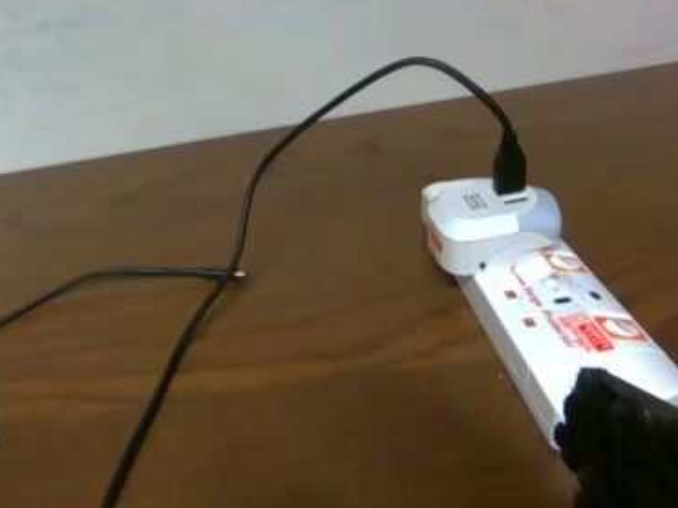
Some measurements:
camera range to pixel (95,390) - 32.8 centimetres
less depth (pixel (677,145) vs pixel (666,251)) - pixel (666,251)
sensor-to-pixel (510,139) distance - 33.5 centimetres
pixel (267,507) distance from lens - 26.7 centimetres
pixel (2,307) depth - 39.6 centimetres
